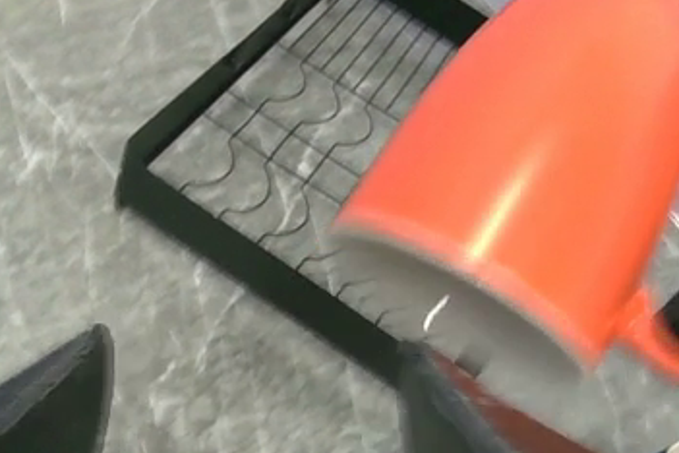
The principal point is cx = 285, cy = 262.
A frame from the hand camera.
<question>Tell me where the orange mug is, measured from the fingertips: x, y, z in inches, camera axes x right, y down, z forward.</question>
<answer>[2.3, -1.1, 1.1]</answer>
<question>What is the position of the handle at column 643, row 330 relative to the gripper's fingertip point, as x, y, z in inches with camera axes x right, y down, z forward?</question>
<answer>[3.8, 0.0, 1.6]</answer>
